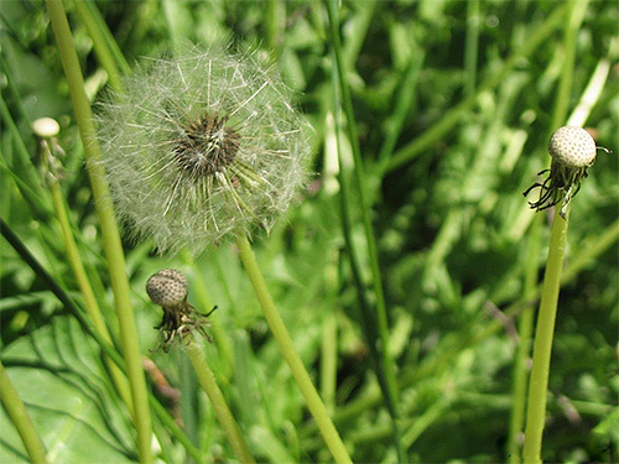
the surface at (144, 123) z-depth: 27 cm
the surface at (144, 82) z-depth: 26 cm
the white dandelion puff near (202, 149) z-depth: 25 cm
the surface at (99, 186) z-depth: 25 cm
